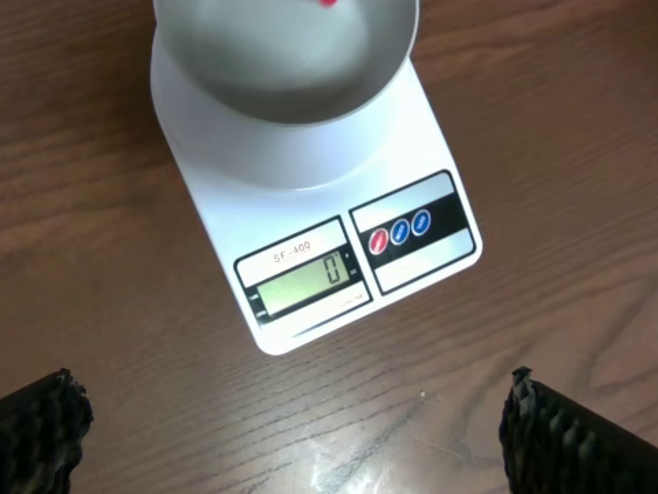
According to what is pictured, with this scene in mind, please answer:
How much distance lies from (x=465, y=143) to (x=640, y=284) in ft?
0.519

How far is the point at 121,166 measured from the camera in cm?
25.8

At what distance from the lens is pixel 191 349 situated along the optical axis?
0.857 feet

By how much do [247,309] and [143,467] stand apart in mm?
113

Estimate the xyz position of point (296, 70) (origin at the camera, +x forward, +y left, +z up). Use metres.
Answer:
(0.240, 0.018, 0.095)

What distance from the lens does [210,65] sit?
227 millimetres

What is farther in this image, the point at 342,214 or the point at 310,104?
the point at 342,214

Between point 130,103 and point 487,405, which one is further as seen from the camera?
point 487,405

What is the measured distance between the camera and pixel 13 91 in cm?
24.8

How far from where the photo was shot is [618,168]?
32.2cm

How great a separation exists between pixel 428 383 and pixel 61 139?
0.886 ft

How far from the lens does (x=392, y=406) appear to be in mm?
283

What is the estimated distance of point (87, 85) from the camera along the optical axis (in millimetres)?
256

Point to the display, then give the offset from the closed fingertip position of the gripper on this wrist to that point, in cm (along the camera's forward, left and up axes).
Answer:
[298, 283], offset (16.2, 1.1, 1.3)

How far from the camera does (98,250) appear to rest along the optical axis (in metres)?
0.253

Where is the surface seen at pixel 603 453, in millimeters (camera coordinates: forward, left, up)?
(72, -43, -32)

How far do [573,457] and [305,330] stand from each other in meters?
0.189

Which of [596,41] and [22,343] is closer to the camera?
[22,343]
